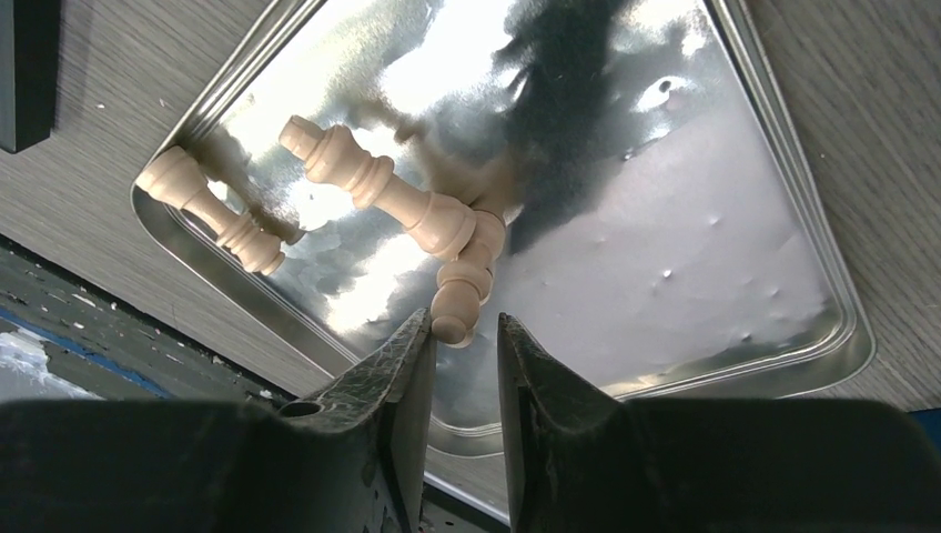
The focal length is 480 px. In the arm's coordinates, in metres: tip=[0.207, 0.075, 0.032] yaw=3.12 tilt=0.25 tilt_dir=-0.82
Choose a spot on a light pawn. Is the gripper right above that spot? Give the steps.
Light pawn: at (466, 279)
Spot straight below the gripper: (476, 273)
Offset right in the picture ~ 0.002 m
Offset up in the picture ~ 0.023 m
Picture right, in the arm's axes = (cos(yaw), sin(yaw)) = (cos(3.12), sin(3.12)) = (-1.000, 0.022)
Picture up, in the arm's axes = (-sin(yaw), cos(yaw)) = (-0.022, -1.000)
Move = offset right * picture right + offset up * picture up = 0.002 * (-1.000, 0.022) + 0.023 * (-0.022, -1.000) = (-0.003, -0.023) m
New position = tip + move = (0.207, 0.075) + (-0.003, -0.023) = (0.204, 0.052) m
Length of the move = sqrt((-0.003)**2 + (-0.023)**2) = 0.023 m
Lined up (within 0.02 m)? 0.023 >= 0.02, so no
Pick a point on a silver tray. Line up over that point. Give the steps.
Silver tray: at (688, 255)
Spot straight below the gripper: (476, 273)
Offset right in the picture ~ 0.066 m
Offset up in the picture ~ 0.018 m
Picture right, in the arm's axes = (cos(yaw), sin(yaw)) = (cos(3.12), sin(3.12)) = (-1.000, 0.022)
Picture up, in the arm's axes = (-sin(yaw), cos(yaw)) = (-0.022, -1.000)
Move = offset right * picture right + offset up * picture up = 0.066 * (-1.000, 0.022) + 0.018 * (-0.022, -1.000) = (-0.066, -0.017) m
New position = tip + move = (0.207, 0.075) + (-0.066, -0.017) = (0.141, 0.058) m
Length of the move = sqrt((-0.066)**2 + (-0.017)**2) = 0.068 m
Lined up already (within 0.02 m)? 0.068 >= 0.02, so no
